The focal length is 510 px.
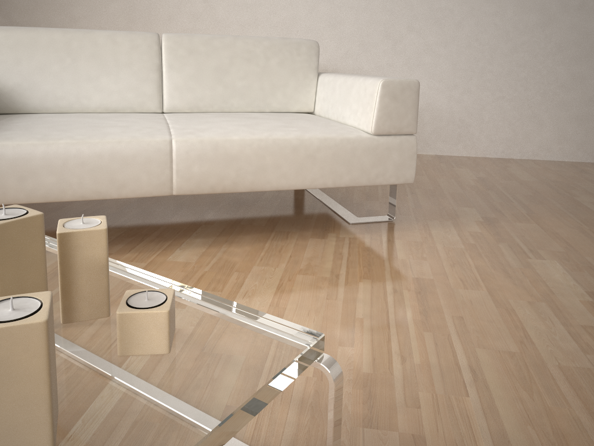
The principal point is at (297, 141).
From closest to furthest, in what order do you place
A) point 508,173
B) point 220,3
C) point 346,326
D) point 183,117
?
point 346,326, point 183,117, point 508,173, point 220,3

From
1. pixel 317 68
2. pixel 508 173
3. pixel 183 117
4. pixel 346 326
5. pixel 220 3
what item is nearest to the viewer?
pixel 346 326

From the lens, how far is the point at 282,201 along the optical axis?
230 centimetres

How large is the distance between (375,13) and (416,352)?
9.10 ft

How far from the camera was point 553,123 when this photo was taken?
3.48m

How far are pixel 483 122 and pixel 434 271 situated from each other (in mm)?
2220

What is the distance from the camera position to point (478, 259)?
167cm

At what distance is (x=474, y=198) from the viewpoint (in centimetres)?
244

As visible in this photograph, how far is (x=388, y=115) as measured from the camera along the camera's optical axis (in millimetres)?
1820

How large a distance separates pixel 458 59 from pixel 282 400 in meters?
2.98

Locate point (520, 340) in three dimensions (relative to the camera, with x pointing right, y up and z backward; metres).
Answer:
(0.52, -0.46, -1.19)

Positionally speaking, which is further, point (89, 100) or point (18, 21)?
point (18, 21)

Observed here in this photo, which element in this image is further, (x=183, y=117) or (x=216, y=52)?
(x=216, y=52)

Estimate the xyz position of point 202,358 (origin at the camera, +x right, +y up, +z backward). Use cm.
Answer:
(-12, -28, -65)

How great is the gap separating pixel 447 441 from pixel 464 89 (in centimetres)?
294

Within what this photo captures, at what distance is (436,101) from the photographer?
140 inches

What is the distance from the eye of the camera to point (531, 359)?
3.64 ft

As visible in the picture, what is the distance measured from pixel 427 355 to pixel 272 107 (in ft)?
4.62

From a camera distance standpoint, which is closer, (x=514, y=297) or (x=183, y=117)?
(x=514, y=297)

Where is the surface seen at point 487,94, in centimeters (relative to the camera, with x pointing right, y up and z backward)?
(132, 32, -351)

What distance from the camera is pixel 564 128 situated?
347cm

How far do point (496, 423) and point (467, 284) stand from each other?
0.60 m

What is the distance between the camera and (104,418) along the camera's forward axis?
538 millimetres
